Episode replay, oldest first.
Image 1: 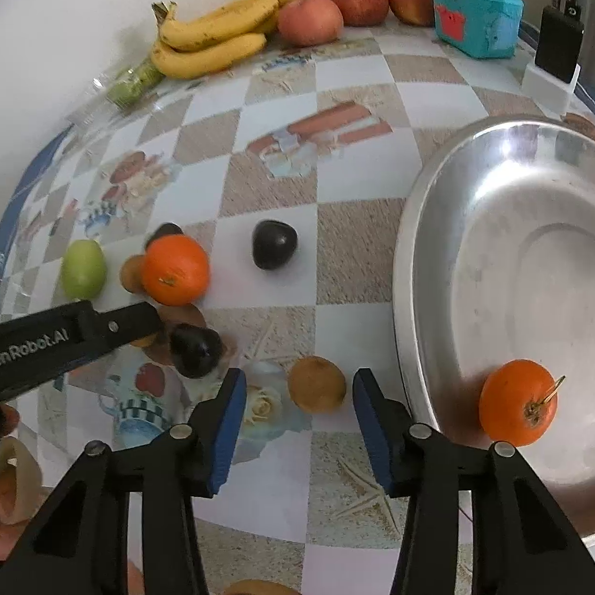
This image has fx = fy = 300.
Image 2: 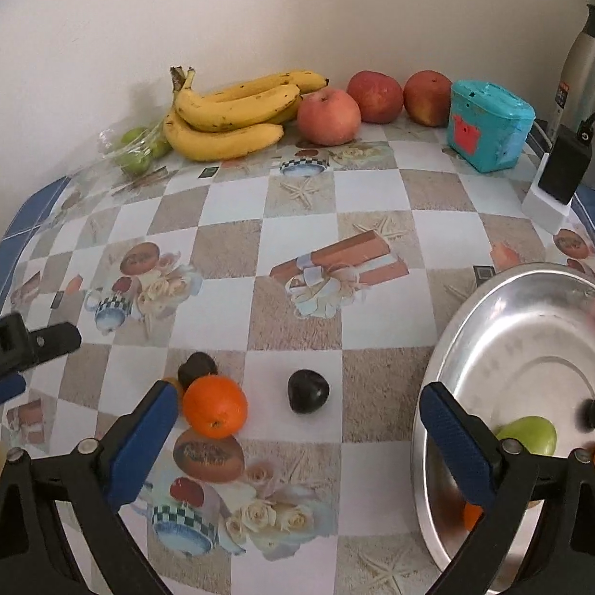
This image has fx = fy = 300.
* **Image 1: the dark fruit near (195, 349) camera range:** 13.7 cm
